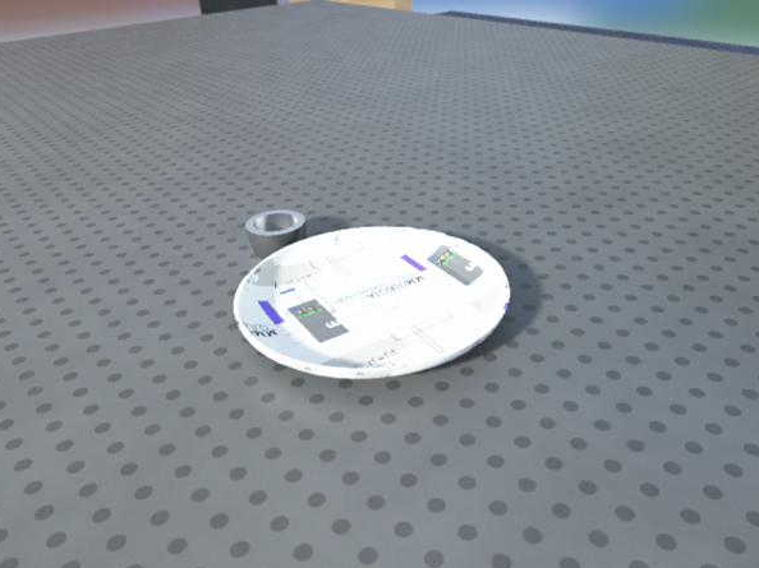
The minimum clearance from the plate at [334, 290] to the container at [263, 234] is 1.0 cm.
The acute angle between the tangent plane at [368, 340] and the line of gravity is 90°.
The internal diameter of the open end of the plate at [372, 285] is 13.4 cm.
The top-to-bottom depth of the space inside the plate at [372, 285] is 1.1 cm.
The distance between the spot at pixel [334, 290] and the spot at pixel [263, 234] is 6.2 cm.
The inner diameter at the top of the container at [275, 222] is 2.6 cm.
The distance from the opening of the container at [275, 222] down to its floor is 1.4 cm.
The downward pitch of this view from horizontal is 31°.
